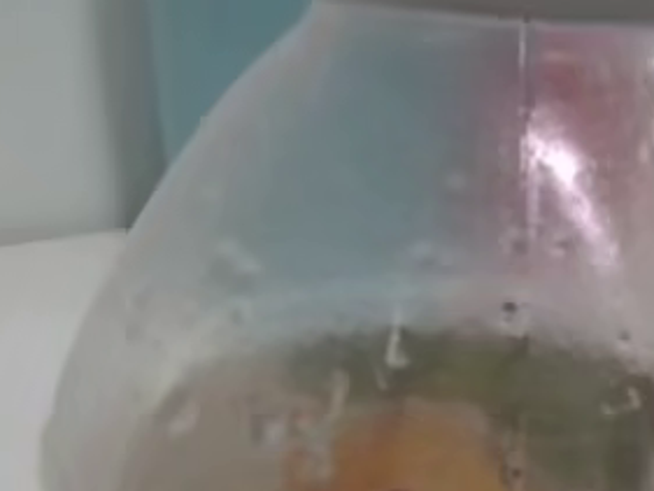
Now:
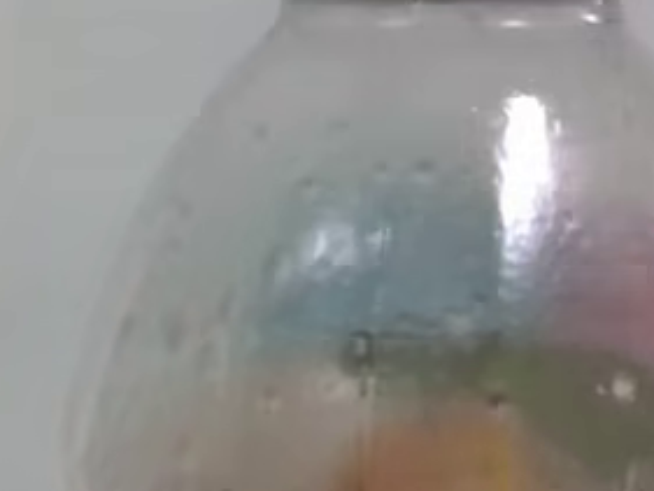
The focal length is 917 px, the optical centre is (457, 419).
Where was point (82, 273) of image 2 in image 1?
out of view
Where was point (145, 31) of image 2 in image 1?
out of view
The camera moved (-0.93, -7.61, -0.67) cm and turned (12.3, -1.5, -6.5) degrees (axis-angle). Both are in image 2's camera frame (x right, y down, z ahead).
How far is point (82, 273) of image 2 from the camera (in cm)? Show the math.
In image 1: out of view, so can't triangulate
Estimated depth ≈ 48.2 cm
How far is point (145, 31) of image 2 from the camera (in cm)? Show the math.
In image 1: out of view, so can't triangulate
Estimated depth ≈ 45.5 cm
